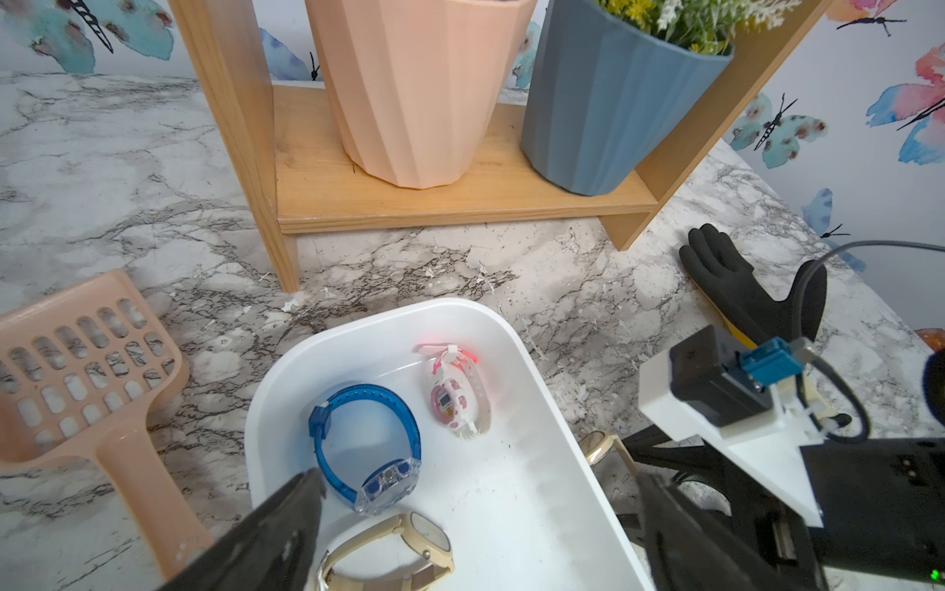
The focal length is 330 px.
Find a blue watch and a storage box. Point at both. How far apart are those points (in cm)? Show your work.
Blue watch: at (367, 439), depth ≈ 23.0 cm
Storage box: at (510, 491), depth ≈ 23.9 cm
Difference in the image plane ≈ 10.7 cm
Depth difference = 23.9 − 23.0 = 0.9 cm
Total distance = √(difference in the image plane² + depth difference²) = √(10.7² + 0.9²) = 10.7 cm
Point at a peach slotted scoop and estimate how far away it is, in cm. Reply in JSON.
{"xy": [87, 368], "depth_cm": 21.5}
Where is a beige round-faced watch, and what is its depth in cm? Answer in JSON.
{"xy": [604, 444], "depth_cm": 23.9}
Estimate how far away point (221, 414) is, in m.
0.221
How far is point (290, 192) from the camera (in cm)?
22.9
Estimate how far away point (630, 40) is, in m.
0.202
